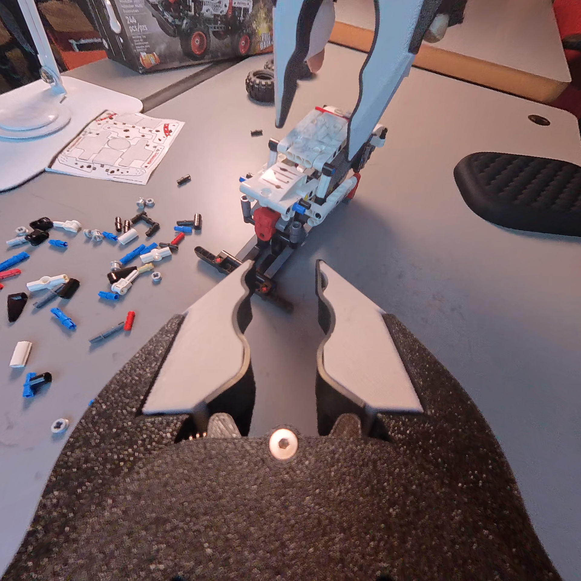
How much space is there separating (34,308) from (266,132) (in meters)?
0.320

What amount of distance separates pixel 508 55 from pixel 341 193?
0.609 metres

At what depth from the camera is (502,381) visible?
0.187 m

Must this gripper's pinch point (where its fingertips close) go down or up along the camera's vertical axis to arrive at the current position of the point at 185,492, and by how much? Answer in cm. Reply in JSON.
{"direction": "down", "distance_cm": 5.2}

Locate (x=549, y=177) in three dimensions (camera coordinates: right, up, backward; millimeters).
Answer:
(316, 137, -297)

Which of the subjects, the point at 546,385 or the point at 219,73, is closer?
the point at 546,385

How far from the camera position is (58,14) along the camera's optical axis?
1479 mm

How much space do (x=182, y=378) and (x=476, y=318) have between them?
0.242m

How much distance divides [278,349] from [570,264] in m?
0.317

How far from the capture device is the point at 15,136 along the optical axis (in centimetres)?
27.7

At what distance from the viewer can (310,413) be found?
166 millimetres

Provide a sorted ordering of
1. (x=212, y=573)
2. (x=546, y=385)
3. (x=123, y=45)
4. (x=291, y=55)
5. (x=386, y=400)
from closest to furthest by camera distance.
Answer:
(x=212, y=573) → (x=386, y=400) → (x=291, y=55) → (x=546, y=385) → (x=123, y=45)

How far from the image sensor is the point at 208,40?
40.8 centimetres

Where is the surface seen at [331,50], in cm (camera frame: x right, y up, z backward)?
(8.6, 50.3, -51.1)

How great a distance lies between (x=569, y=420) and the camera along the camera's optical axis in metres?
0.176

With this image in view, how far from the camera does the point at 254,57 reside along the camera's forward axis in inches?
18.32

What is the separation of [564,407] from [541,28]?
952 mm

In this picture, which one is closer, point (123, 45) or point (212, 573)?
point (212, 573)

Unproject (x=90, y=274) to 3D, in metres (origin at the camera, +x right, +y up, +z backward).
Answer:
(-0.169, 0.014, -0.207)

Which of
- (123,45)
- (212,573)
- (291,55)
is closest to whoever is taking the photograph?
(212,573)

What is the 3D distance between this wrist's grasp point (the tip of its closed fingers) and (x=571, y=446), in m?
0.228

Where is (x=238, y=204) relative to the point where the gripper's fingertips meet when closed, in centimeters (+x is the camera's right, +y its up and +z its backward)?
(-5.6, 7.9, -11.1)

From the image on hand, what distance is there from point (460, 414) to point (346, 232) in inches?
8.40

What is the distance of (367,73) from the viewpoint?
144 mm

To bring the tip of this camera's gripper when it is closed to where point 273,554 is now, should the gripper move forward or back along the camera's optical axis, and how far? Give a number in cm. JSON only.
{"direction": "back", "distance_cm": 11.4}

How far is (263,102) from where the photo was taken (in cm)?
37.9

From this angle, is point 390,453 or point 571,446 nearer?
point 390,453
